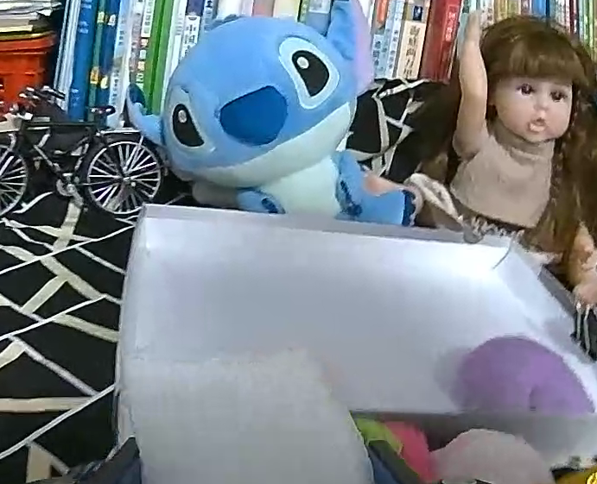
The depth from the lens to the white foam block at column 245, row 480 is 5.1 inches.
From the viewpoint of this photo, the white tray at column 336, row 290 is 17.4 inches away.
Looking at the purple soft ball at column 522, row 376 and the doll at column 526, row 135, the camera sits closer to the purple soft ball.
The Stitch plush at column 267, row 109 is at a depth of 17.1 inches.
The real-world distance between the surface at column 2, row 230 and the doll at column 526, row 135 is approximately 16.8 inches.
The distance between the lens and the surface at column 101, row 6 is 19.5 inches.
